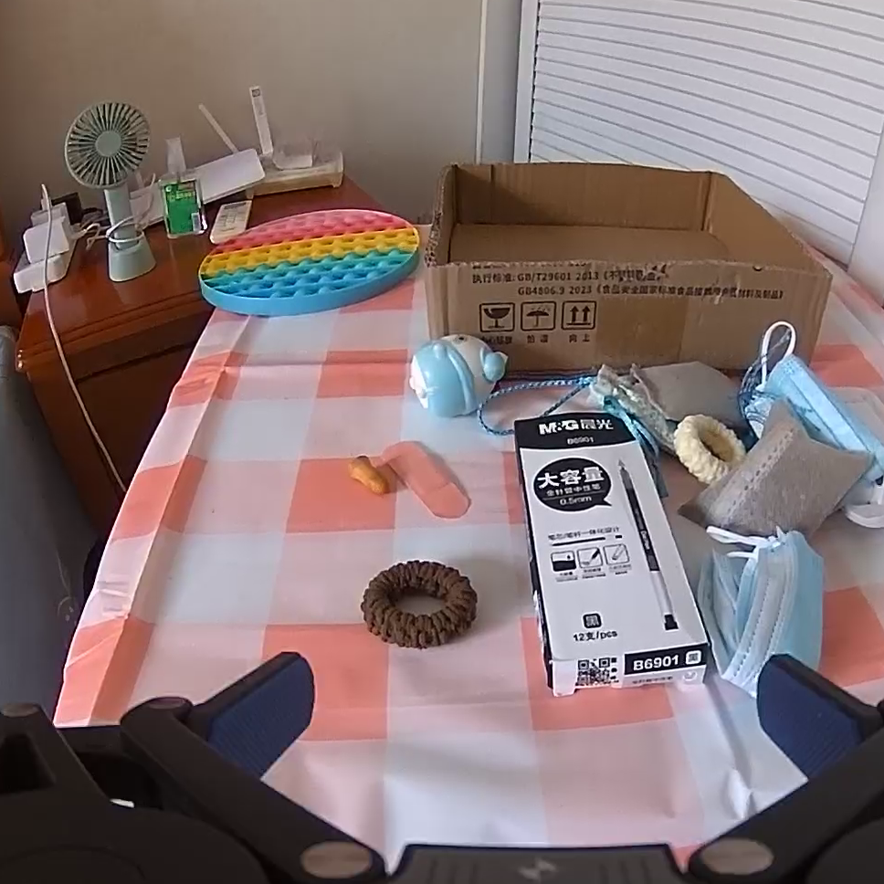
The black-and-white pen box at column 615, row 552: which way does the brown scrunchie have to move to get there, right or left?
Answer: right
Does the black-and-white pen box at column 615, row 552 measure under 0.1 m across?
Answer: yes
